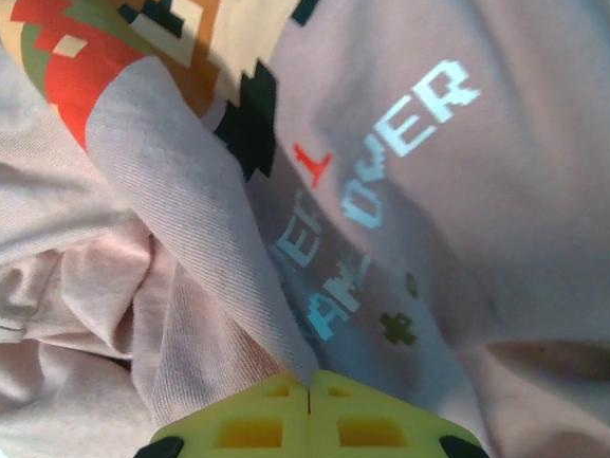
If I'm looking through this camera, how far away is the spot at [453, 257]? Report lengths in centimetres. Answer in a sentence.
Relative to the camera, the spot at [453, 257] sits at a depth of 11.9cm.
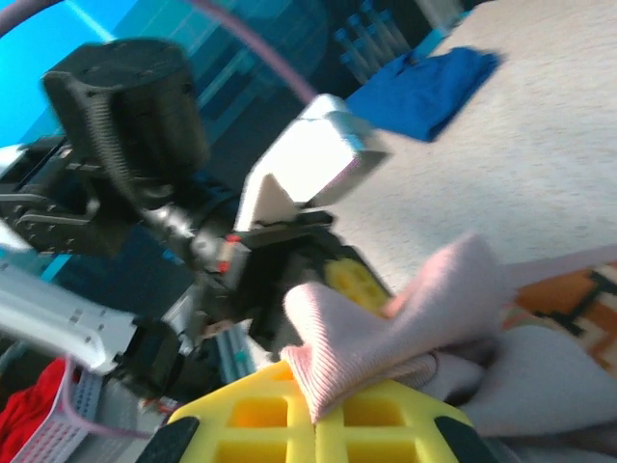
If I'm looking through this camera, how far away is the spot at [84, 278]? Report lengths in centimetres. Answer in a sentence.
Relative to the camera, the spot at [84, 278] sits at a depth of 73.1cm.
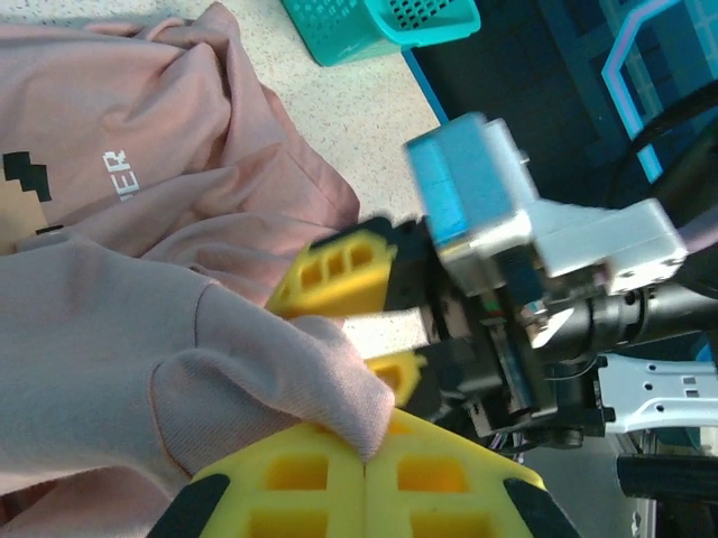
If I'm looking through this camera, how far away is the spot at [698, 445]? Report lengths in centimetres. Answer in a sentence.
Relative to the camera, the spot at [698, 445] sits at a depth of 87.1cm.
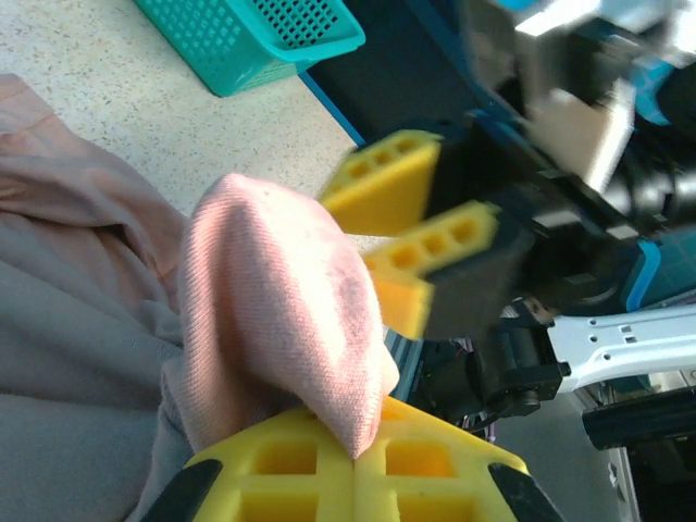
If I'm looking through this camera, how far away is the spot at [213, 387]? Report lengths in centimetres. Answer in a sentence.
Relative to the camera, the spot at [213, 387] sits at a depth of 7.8cm.
